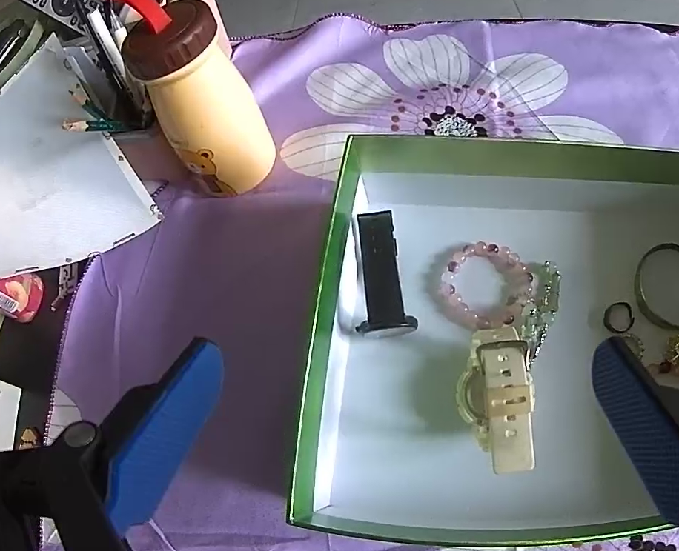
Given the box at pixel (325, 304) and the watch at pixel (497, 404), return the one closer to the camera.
the watch
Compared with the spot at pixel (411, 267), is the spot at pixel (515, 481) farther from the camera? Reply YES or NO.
NO
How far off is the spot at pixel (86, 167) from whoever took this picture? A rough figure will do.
0.30 m
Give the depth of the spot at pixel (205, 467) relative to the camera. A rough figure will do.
0.26 m
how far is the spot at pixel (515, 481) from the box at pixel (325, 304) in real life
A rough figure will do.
0.14 m
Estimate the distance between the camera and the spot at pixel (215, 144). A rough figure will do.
0.29 m
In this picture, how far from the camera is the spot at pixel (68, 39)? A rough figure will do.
0.33 m
